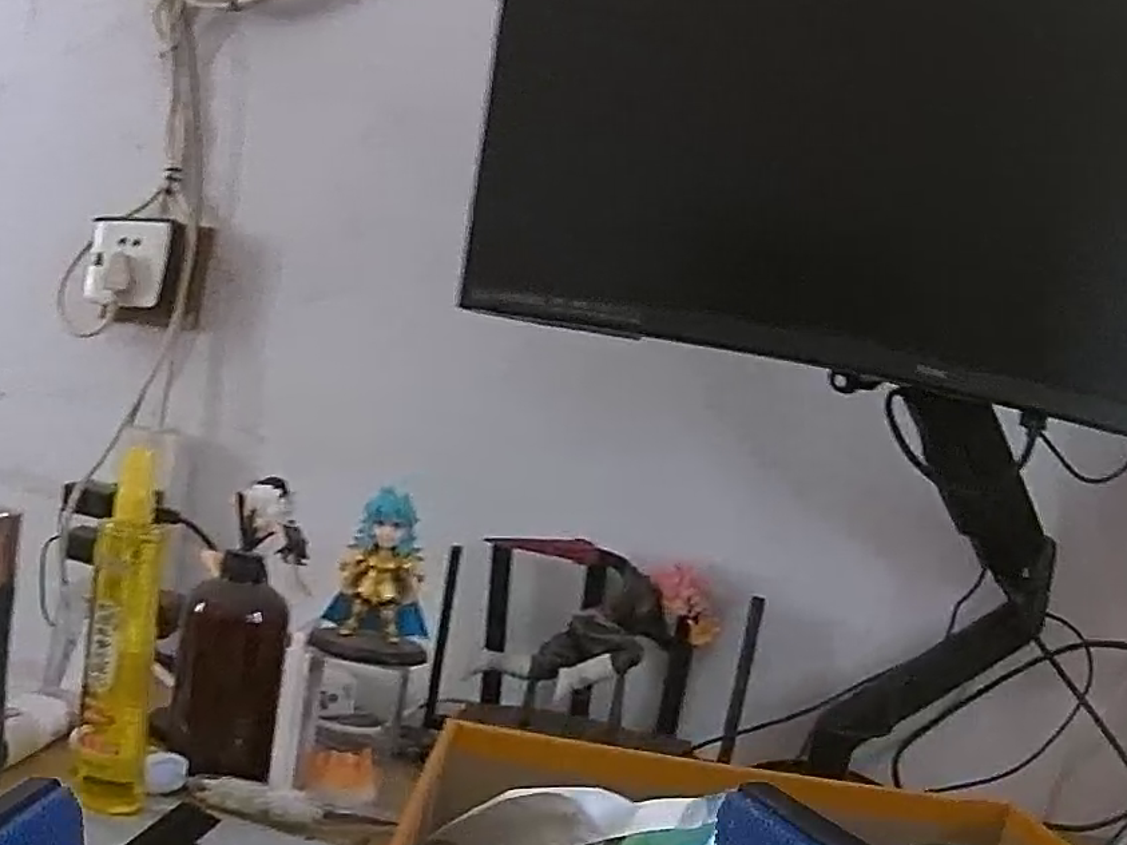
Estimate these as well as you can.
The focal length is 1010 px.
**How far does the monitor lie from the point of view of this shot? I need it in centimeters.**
Close to 56.0 centimeters.

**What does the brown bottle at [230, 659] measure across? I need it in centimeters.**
roughly 6.9 centimeters

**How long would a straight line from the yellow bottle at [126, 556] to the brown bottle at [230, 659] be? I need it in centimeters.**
approx 11.5 centimeters

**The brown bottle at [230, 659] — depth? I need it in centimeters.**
That's 63.8 centimeters.

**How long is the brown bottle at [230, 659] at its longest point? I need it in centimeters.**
It comes to about 14.7 centimeters.

